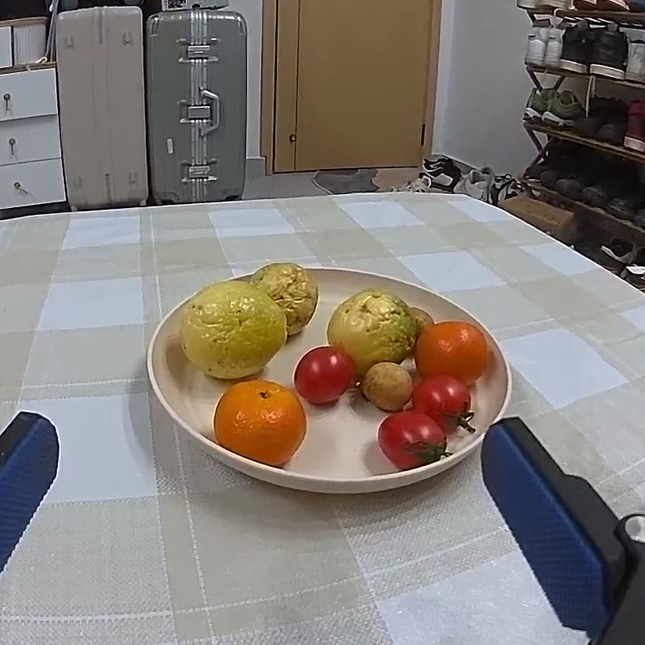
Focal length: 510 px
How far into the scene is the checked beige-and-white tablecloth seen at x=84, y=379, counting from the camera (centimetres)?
About 36.0 centimetres
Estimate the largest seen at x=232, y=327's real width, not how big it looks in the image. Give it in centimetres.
About 6.9 centimetres
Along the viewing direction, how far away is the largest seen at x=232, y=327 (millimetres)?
About 333 millimetres
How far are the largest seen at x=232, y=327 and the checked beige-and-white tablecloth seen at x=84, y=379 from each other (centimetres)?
About 12.7 centimetres
